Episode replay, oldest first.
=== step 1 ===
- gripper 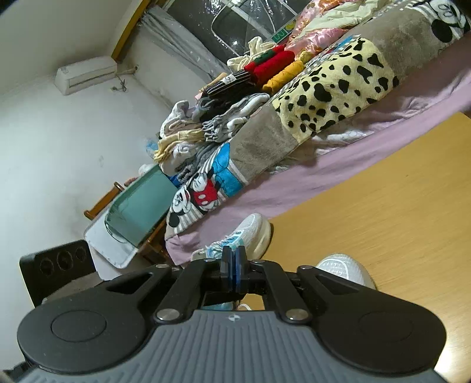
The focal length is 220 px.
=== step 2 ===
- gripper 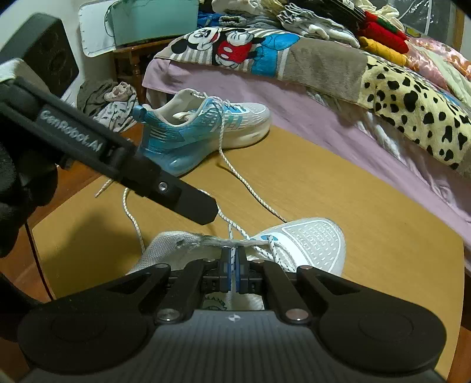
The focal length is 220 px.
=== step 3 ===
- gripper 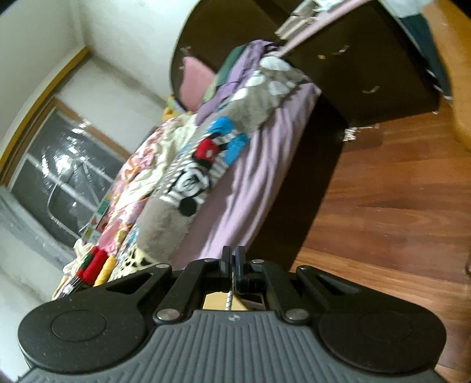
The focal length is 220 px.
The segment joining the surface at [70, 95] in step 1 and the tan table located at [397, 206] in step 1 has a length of 272.1 cm.
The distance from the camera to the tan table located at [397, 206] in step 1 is 25.3 cm.
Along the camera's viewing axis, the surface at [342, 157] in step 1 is 44.4 cm out.
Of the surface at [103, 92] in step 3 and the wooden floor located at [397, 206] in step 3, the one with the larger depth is the surface at [103, 92] in step 3.
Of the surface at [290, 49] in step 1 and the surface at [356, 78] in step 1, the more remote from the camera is the surface at [290, 49] in step 1.
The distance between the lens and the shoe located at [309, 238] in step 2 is 19.6 cm.
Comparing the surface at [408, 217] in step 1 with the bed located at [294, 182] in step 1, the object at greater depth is the bed located at [294, 182] in step 1.
